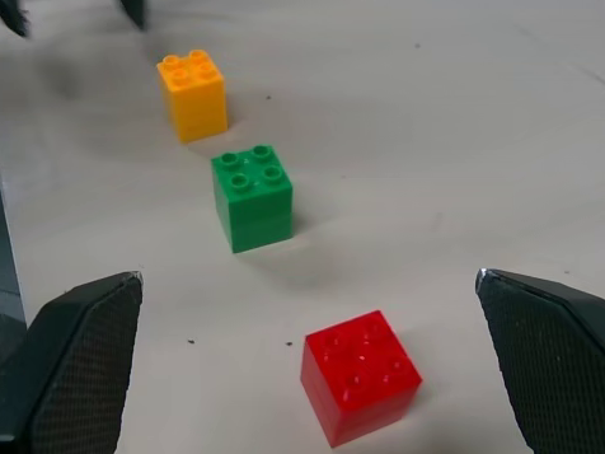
measured depth of the point at (247, 191) (cm): 23
Euclidean the point at (214, 228)–the point at (247, 191) (cm): 4
the point at (5, 330) depth (from camera) (cm): 47
the point at (315, 359) depth from viewpoint (cm): 18
lens-to-point at (586, 421) distance (cm): 7
distant one of the point at (244, 308), the point at (215, 111): point at (215, 111)
